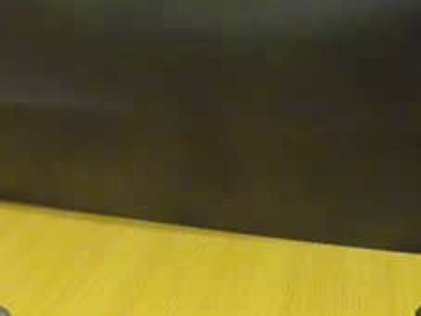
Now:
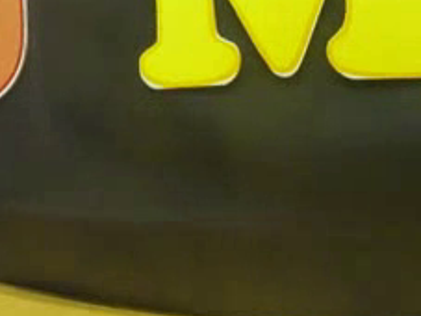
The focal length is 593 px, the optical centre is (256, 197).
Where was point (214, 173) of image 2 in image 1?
[60, 62]
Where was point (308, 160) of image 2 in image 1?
[149, 52]
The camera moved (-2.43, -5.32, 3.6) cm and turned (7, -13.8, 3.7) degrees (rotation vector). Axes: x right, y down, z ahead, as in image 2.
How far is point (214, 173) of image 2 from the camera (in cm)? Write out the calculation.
Same point in image 1: (60, 62)
Lens distortion: too large to triangulate
Depth by eye ≈ 63.8 cm
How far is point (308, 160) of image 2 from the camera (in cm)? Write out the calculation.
Same point in image 1: (149, 52)
Lens distortion: too large to triangulate
Depth by eye ≈ 59.3 cm
